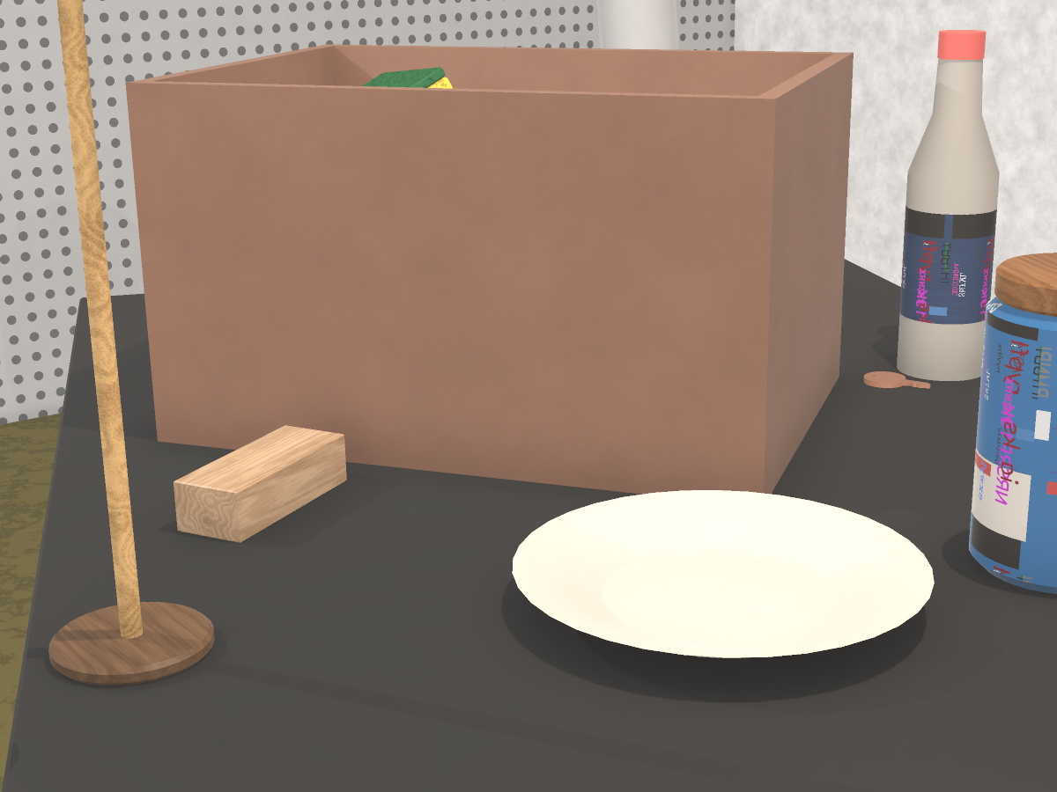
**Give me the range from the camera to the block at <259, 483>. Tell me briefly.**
Depth: 835 mm.

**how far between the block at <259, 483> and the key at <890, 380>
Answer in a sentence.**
I'd say 458 mm.

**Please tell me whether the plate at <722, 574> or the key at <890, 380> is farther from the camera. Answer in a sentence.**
The more distant is the key.

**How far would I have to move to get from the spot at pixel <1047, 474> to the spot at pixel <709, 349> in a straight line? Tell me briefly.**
Somewhere around 194 mm.

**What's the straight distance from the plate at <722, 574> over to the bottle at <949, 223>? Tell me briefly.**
Somewhere around 393 mm.

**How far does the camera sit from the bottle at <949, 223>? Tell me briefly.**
Maybe 1053 mm.

